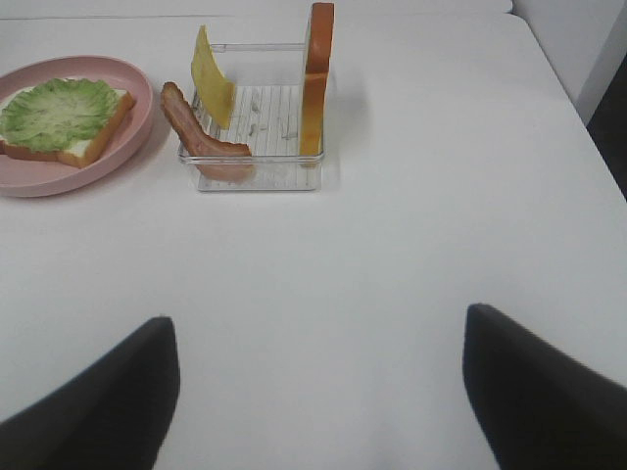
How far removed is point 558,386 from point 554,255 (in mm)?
376

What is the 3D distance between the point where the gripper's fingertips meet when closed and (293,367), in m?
0.25

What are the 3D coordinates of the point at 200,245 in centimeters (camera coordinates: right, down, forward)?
(-10.0, 2.5, 43.4)

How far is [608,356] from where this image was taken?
0.36 meters

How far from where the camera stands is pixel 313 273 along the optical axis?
412 mm

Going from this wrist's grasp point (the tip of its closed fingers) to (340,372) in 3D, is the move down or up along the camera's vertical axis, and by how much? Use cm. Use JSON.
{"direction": "down", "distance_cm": 8.2}

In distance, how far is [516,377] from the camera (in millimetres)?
94

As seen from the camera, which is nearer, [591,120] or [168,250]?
[168,250]

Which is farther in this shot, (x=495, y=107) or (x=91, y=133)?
(x=495, y=107)

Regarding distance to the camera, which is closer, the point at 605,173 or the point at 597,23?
the point at 605,173

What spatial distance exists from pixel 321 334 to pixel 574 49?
44.2 cm

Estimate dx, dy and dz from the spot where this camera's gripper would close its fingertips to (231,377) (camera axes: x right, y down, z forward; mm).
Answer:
(-59, 85, 235)

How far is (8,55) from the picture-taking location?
62.9 cm

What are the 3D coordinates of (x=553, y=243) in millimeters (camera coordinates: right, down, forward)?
(208, 23, 428)

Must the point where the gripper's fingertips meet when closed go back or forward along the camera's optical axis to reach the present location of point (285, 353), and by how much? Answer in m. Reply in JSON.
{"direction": "forward", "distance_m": 0.245}

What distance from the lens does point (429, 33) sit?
0.65 meters

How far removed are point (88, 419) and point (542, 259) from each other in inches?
16.13

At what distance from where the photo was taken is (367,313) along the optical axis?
1.266 ft

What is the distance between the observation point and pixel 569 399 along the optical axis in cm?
7.7

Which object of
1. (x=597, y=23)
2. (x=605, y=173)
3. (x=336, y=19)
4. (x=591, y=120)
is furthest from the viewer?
(x=336, y=19)

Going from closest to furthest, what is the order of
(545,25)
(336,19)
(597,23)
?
(597,23) → (545,25) → (336,19)

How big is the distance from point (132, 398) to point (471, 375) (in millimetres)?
75

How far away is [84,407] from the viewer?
0.08 m

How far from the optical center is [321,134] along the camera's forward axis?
1.503 feet

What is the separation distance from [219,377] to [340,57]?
426mm

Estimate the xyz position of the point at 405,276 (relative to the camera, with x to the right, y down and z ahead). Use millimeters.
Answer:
(76, 50, 407)

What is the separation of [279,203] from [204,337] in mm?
147
